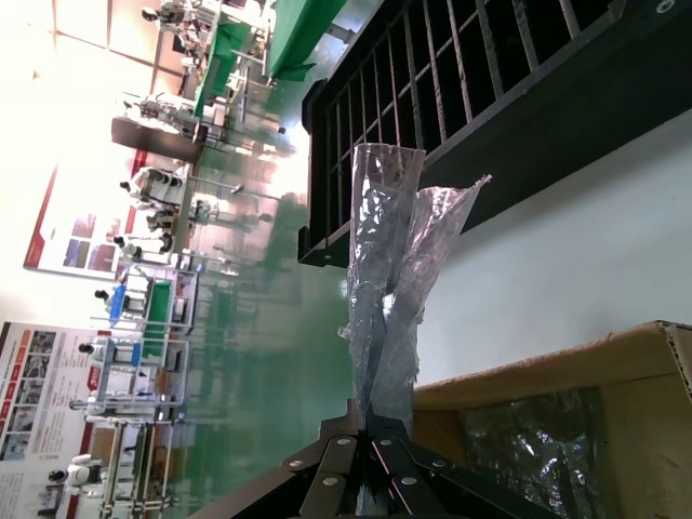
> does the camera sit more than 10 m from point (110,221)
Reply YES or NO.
NO.
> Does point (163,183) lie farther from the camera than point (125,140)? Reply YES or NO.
NO.
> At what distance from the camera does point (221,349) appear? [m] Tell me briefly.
About 4.98 m from the camera.
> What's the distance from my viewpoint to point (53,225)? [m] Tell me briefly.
The depth is 6.70 m.
